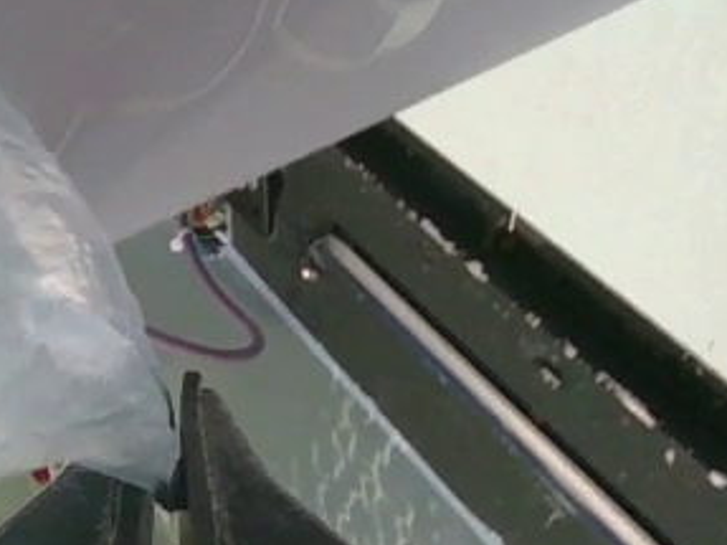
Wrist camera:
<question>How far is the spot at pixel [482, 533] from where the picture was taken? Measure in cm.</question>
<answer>47.2cm</answer>
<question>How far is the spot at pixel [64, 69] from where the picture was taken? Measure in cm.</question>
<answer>14.9cm</answer>
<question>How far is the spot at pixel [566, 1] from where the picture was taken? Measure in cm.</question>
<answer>23.1cm</answer>
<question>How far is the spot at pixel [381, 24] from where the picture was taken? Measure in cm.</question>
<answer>19.0cm</answer>
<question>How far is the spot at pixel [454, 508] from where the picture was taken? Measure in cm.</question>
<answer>48.4cm</answer>
